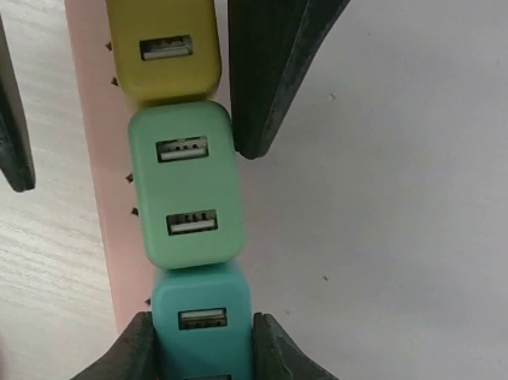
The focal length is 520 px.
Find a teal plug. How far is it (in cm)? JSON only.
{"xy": [199, 295], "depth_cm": 13.2}
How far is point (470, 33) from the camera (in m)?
0.199
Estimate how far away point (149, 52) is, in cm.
12.3
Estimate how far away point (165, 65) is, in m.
0.122
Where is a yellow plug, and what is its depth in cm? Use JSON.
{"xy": [160, 4], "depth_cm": 12.0}
